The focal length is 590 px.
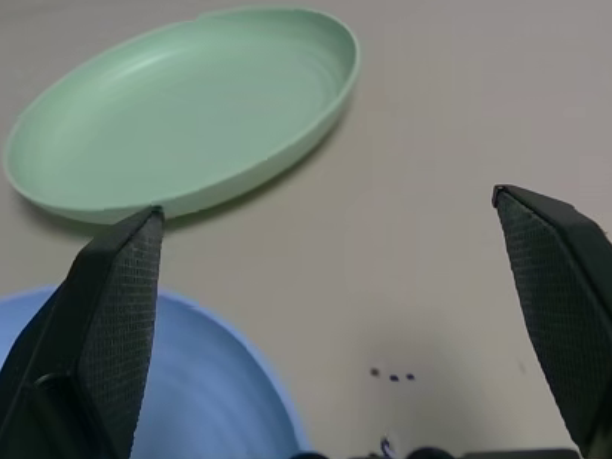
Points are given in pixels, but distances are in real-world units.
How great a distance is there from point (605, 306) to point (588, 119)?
199 mm

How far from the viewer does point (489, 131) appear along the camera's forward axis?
0.869 feet

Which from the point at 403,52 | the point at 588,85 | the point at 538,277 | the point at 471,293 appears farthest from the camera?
the point at 403,52

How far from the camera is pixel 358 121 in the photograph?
29.3cm

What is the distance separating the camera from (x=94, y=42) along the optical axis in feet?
1.52

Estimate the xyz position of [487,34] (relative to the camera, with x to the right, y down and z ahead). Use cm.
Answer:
(10.4, -11.1, 32.9)

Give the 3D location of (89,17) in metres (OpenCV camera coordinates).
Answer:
(-0.199, -0.195, 0.515)

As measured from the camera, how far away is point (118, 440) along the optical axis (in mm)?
93

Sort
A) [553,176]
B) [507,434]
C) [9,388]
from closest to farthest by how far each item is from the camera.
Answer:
[9,388], [507,434], [553,176]

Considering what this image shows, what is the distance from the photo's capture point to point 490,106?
279 mm

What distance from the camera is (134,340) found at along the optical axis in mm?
105

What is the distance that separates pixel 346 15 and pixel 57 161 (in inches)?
8.33

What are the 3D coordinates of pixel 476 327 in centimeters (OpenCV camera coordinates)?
(5.5, 3.2, 19.4)

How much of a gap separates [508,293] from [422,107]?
12.2 cm

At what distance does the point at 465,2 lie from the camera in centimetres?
36.7

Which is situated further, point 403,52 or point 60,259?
point 403,52

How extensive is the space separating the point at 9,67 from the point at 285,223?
1.118ft

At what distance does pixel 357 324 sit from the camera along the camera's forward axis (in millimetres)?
204

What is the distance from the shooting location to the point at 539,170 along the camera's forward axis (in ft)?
0.79

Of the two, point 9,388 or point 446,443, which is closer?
point 9,388

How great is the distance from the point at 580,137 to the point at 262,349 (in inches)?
6.35

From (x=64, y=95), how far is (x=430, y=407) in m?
0.28

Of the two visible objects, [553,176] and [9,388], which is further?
[553,176]
